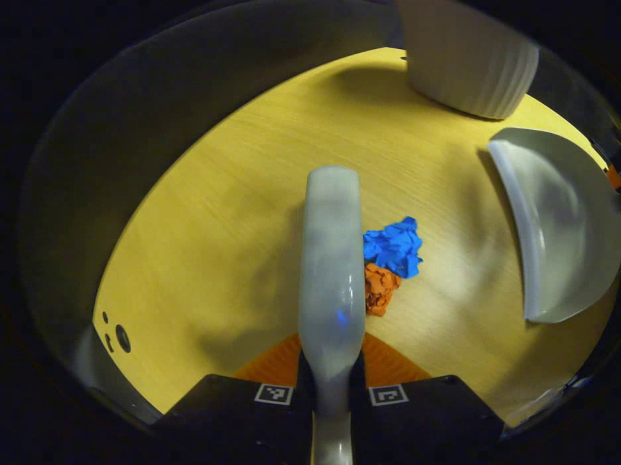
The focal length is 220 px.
**How far is pixel (256, 338) from where the picture was taken in centimetres?**
14.9 centimetres

**Can you measure the yellow wooden desktop located at (223, 247) to pixel (265, 174) in centimetres?**
8.9 centimetres

**Let me know whether the yellow wooden desktop located at (223, 247) is farther from the camera than 9 centimetres.**
yes

